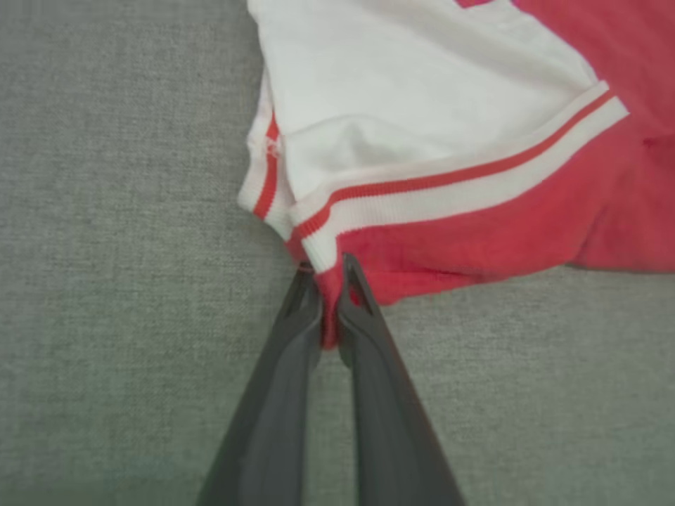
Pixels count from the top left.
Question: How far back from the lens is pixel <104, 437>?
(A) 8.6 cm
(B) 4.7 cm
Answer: (A) 8.6 cm

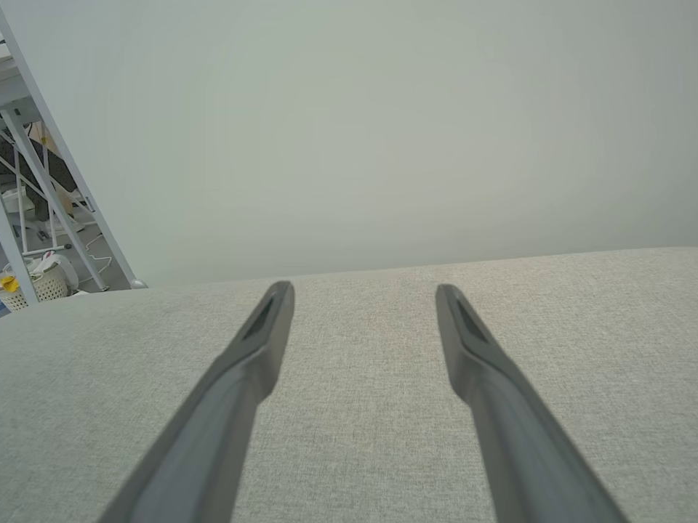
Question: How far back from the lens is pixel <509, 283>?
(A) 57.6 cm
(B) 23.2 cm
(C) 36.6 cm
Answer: (C) 36.6 cm

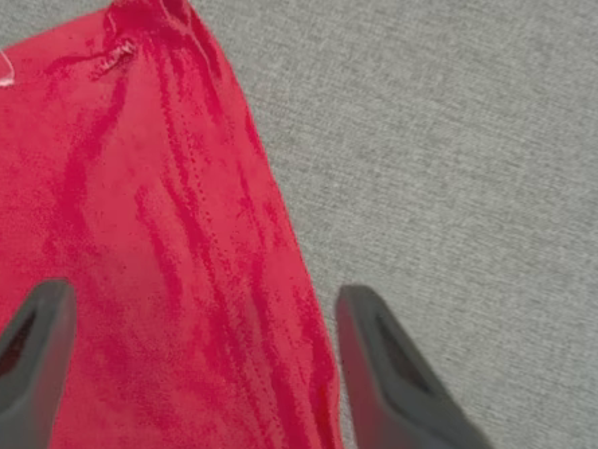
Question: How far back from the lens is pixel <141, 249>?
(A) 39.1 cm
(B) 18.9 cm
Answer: (B) 18.9 cm

